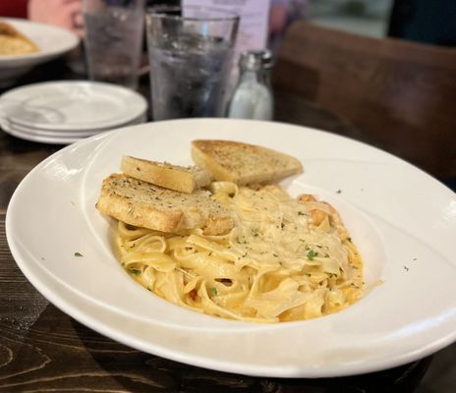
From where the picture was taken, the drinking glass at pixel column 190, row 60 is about 706 mm away.
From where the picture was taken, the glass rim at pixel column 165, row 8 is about 768 mm away.
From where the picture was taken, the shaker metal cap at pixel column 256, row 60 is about 710 mm away.
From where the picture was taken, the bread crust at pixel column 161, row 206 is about 535 mm away.
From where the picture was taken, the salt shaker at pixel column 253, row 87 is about 730 mm away.
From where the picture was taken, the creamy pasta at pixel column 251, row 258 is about 532 mm away.
